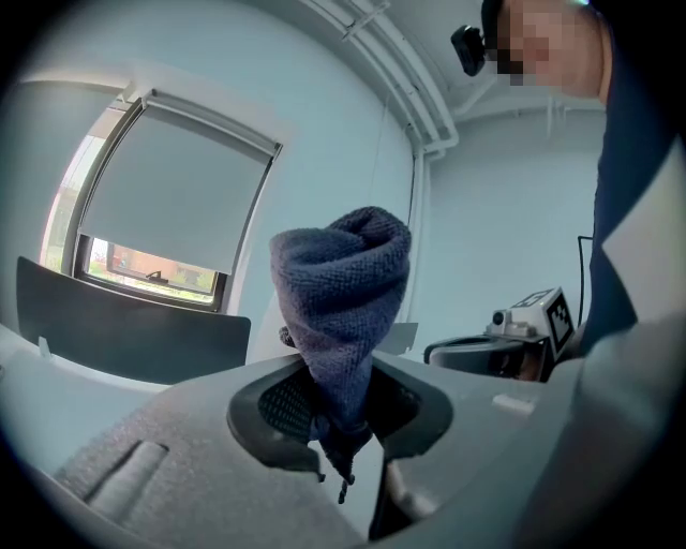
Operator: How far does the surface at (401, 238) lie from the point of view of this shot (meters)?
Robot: 0.064 m.
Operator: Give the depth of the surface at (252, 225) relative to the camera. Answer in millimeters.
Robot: 579 mm.
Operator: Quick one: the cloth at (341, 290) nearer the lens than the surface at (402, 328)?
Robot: Yes.
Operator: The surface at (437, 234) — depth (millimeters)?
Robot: 1260 mm.
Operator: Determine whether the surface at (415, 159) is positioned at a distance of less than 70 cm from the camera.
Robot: No.
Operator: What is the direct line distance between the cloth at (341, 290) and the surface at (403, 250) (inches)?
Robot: 1.2 in.
